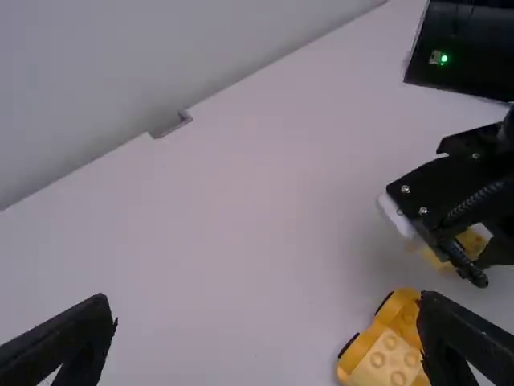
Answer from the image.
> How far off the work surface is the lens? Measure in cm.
The camera is at 28.3 cm.
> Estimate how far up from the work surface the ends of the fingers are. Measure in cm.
I'd estimate 18.8 cm.
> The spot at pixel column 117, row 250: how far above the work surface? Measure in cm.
It's 0.0 cm up.
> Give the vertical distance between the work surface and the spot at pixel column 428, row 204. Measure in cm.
Its height is 11.6 cm.
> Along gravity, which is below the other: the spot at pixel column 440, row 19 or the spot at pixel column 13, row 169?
The spot at pixel column 13, row 169 is lower.
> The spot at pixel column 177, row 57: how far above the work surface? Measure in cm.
It's 6.9 cm up.
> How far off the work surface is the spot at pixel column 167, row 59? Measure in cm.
It's 7.2 cm up.
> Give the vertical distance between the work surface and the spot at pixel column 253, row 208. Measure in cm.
Its height is 0.0 cm.
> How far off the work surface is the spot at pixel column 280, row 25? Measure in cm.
Its height is 4.4 cm.
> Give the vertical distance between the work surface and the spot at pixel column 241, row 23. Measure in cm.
Its height is 7.5 cm.
